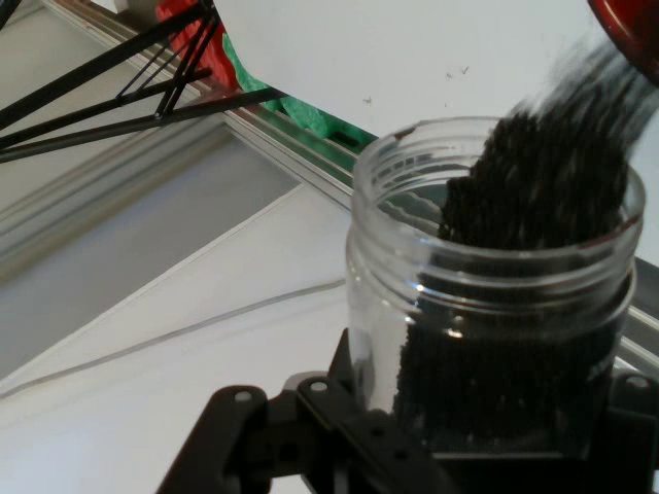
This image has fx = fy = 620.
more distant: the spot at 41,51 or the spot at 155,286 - The spot at 41,51
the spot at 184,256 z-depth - 89.2 centimetres
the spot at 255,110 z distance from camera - 102.1 centimetres
